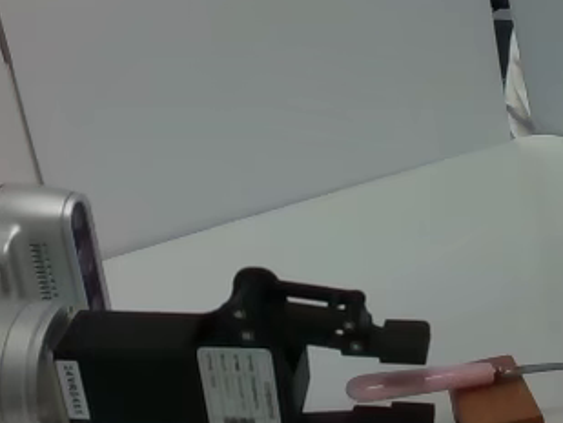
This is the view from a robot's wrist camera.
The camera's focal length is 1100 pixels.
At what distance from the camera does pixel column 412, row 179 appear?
37.8in.
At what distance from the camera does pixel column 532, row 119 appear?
40.8in.
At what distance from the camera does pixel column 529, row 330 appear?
22.9in.
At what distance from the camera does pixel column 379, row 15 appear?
37.9in.
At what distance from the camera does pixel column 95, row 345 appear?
18.7in.
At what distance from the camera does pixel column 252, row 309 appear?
17.7in.
